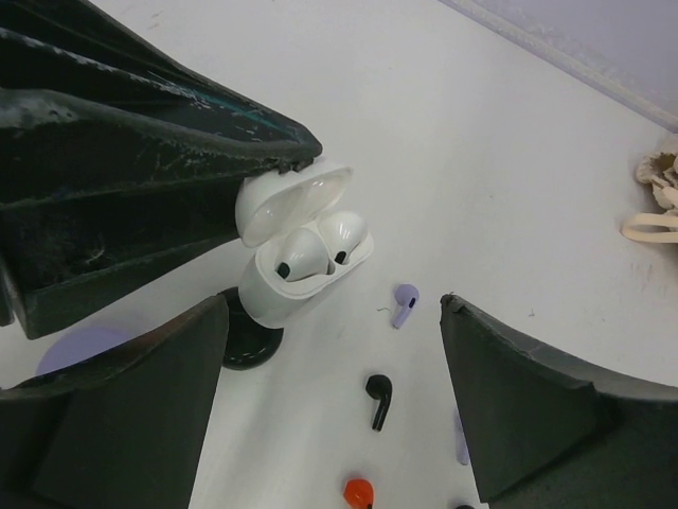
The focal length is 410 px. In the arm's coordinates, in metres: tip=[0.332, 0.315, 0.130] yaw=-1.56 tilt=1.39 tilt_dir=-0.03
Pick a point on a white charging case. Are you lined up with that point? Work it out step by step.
White charging case: pixel (277, 204)
Spot straight below the gripper: (333, 302)
Error right in the picture ≈ -0.028 m
Error up in the picture ≈ 0.007 m
Picture right, in the arm's axes = (cos(yaw), sin(yaw)) = (cos(-1.56), sin(-1.56)) = (0.011, -1.000)
Picture up, in the arm's axes = (-sin(yaw), cos(yaw)) = (1.000, 0.011)
Move = error right × picture right + error up × picture up = -0.028 × (0.011, -1.000) + 0.007 × (1.000, 0.011) = (0.007, 0.028) m
New position = tip + move = (0.332, 0.315) + (0.007, 0.028) = (0.339, 0.343) m
Distance to move = √(0.007² + 0.028²) = 0.029 m
Lined up (within 0.02 m)? 0.029 ≥ 0.02, so no
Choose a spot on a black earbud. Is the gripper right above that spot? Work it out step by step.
Black earbud: pixel (379, 387)
Spot straight below the gripper: (333, 302)
Error right in the picture ≈ 0.058 m
Error up in the picture ≈ -0.006 m
Picture right, in the arm's axes = (cos(yaw), sin(yaw)) = (cos(-1.56), sin(-1.56)) = (0.011, -1.000)
Picture up, in the arm's axes = (-sin(yaw), cos(yaw)) = (1.000, 0.011)
Move = error right × picture right + error up × picture up = 0.058 × (0.011, -1.000) + (-0.006) × (1.000, 0.011) = (-0.005, -0.058) m
New position = tip + move = (0.332, 0.315) + (-0.005, -0.058) = (0.327, 0.257) m
Distance to move = √((-0.005)² + (-0.058)²) = 0.058 m
Lined up (within 0.02 m)? 0.058 ≥ 0.02, so no
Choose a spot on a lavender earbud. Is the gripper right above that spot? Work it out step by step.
Lavender earbud: pixel (406, 292)
Spot straight below the gripper: (333, 302)
Error right in the picture ≈ 0.080 m
Error up in the picture ≈ 0.059 m
Picture right, in the arm's axes = (cos(yaw), sin(yaw)) = (cos(-1.56), sin(-1.56)) = (0.011, -1.000)
Picture up, in the arm's axes = (-sin(yaw), cos(yaw)) = (1.000, 0.011)
Move = error right × picture right + error up × picture up = 0.080 × (0.011, -1.000) + 0.059 × (1.000, 0.011) = (0.060, -0.079) m
New position = tip + move = (0.332, 0.315) + (0.060, -0.079) = (0.392, 0.236) m
Distance to move = √(0.060² + (-0.079)²) = 0.099 m
Lined up (within 0.02 m)? 0.099 ≥ 0.02, so no
